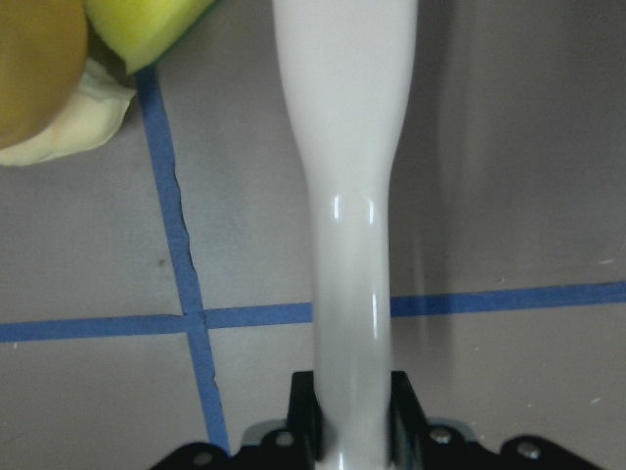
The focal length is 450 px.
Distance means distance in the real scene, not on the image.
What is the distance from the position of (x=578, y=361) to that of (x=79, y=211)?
0.753 ft

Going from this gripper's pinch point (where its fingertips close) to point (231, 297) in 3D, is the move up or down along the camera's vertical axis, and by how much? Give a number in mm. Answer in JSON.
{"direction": "up", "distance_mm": 31}

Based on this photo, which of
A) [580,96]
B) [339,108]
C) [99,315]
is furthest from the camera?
[99,315]

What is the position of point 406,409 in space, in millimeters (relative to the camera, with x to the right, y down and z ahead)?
(27, 50, 131)

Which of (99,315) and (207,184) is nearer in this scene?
(207,184)

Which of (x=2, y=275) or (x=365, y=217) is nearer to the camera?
(x=365, y=217)

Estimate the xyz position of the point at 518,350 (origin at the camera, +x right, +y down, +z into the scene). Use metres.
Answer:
(0.092, 0.051, 0.203)

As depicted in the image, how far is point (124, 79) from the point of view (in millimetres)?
174

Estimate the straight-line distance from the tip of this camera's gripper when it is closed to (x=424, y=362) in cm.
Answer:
6.1

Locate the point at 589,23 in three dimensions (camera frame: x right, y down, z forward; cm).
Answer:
(9.8, -7.6, 16.1)

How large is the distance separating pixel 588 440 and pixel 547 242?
106mm

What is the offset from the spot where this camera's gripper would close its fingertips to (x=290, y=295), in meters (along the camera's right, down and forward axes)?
(-0.023, -0.032, 0.040)

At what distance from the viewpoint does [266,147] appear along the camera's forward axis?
18.1 centimetres

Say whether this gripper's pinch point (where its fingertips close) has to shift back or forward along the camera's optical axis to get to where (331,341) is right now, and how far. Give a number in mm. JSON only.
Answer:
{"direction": "back", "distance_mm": 28}

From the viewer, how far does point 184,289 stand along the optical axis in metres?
0.20

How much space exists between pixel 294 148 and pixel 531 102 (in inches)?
3.59

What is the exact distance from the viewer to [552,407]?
212 mm

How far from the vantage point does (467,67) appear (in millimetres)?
167

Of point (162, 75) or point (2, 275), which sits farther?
point (2, 275)

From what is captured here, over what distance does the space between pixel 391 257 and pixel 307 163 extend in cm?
7.6

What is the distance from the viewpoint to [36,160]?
0.539ft

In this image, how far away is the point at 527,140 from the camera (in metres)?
0.17

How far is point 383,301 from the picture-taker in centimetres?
13.3

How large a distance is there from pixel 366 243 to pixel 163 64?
10.8 cm

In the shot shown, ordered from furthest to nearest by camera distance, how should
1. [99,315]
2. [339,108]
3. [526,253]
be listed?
[99,315], [526,253], [339,108]

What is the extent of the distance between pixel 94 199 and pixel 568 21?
19.6cm

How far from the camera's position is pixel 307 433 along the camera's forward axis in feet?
0.40
